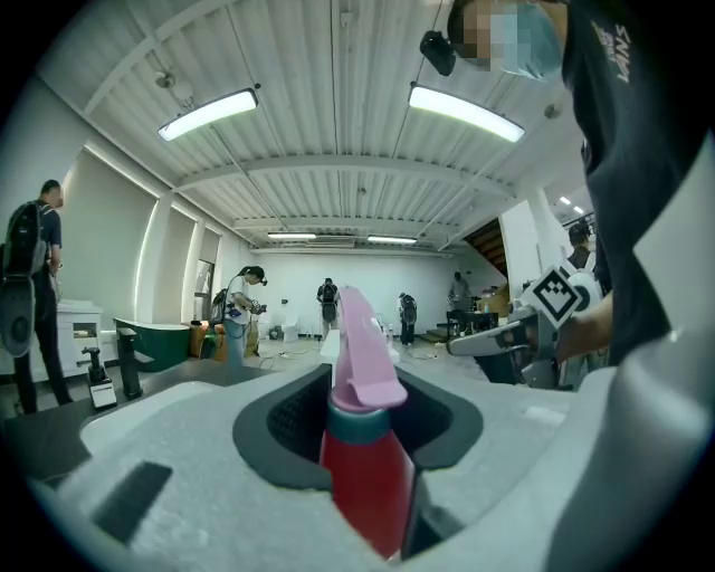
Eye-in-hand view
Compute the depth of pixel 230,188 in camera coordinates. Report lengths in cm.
238.6 centimetres.
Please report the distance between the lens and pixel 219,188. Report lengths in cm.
232.0 centimetres.
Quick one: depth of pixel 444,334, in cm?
440.4 centimetres.
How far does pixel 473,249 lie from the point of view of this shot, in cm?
502.1 centimetres.
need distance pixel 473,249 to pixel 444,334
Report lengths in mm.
3044 millimetres.
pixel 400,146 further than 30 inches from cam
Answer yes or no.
Yes.
